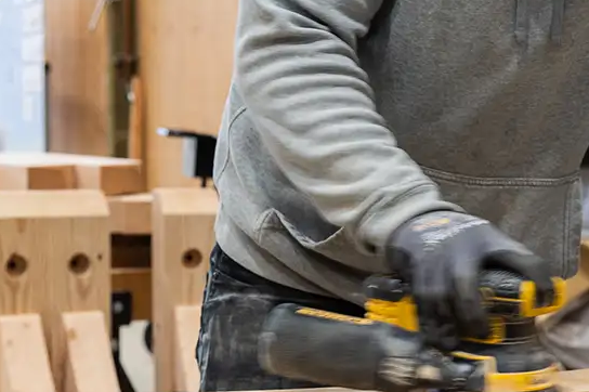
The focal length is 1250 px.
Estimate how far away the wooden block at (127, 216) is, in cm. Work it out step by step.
Endpoints: (107, 200), (152, 200)
Real size ≈ 10.2 cm
Size in the image = 152 - 107 = 45 px
Distance = focal length × real size / size in the image = 1250 × 10.2 / 45 = 283.3 cm
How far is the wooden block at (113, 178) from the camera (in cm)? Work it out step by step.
Endpoints: (75, 174), (143, 179)
Real size ≈ 16.7 cm
Size in the image = √((143 - 75)² + (179 - 174)²) = 68 px
Distance = focal length × real size / size in the image = 1250 × 16.7 / 68 = 307.0 cm
